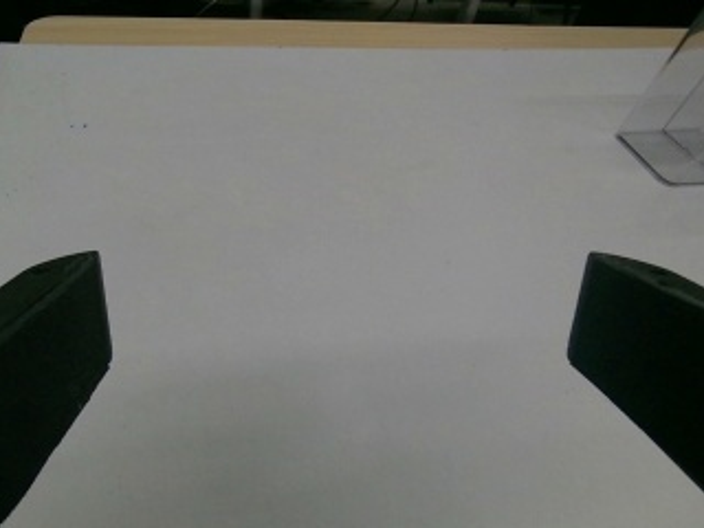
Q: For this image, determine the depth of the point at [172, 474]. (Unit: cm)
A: It's about 16.4 cm away.
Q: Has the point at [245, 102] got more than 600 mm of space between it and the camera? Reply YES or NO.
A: NO
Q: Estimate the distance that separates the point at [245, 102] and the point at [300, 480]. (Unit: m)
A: About 0.248 m.
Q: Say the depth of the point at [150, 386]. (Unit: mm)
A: The camera is 183 mm from the point at [150, 386].
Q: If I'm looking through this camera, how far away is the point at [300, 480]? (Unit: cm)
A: Looks like 17.2 cm.
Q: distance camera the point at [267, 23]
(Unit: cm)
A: About 44.6 cm from the camera.
